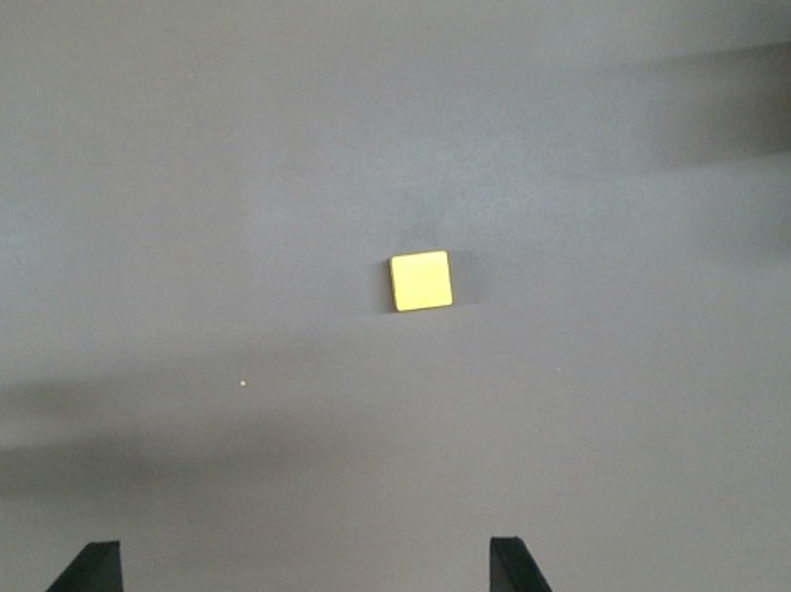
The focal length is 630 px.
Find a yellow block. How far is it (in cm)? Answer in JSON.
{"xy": [420, 276], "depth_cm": 57.2}
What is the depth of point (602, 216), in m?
0.595
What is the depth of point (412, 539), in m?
0.633
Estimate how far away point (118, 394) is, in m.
0.626
